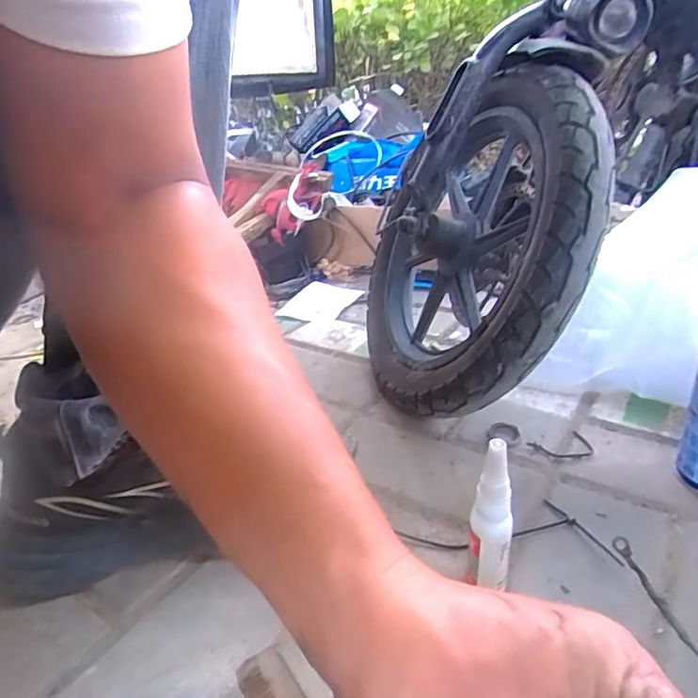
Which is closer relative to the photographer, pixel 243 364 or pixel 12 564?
pixel 243 364

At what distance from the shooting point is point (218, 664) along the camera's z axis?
0.352 m

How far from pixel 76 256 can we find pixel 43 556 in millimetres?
257

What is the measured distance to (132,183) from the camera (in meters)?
0.247

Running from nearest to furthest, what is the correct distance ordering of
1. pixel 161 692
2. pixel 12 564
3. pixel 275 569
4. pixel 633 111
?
pixel 275 569, pixel 161 692, pixel 12 564, pixel 633 111

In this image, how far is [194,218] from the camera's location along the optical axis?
258 mm

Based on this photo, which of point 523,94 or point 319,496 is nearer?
point 319,496

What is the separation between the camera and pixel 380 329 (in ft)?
2.185

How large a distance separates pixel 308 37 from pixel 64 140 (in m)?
1.098

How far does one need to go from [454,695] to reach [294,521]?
7.2cm

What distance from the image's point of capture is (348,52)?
1.399m

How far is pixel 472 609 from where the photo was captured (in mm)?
166

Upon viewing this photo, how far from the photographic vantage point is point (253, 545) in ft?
0.647

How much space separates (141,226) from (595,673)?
230mm

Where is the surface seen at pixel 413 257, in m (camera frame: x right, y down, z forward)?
(0.077, -0.109, 0.678)

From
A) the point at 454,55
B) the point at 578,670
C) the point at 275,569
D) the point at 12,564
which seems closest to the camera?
the point at 578,670

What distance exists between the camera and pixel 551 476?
495mm

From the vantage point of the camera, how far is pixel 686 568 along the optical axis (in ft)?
1.280

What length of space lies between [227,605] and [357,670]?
25.3 cm

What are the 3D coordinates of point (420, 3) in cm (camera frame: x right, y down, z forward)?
(15.4, -73.8, 121.2)

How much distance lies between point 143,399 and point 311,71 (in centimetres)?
117.6

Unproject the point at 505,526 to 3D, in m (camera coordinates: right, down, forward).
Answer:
(0.099, 0.112, 0.359)

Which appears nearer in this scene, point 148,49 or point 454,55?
point 148,49
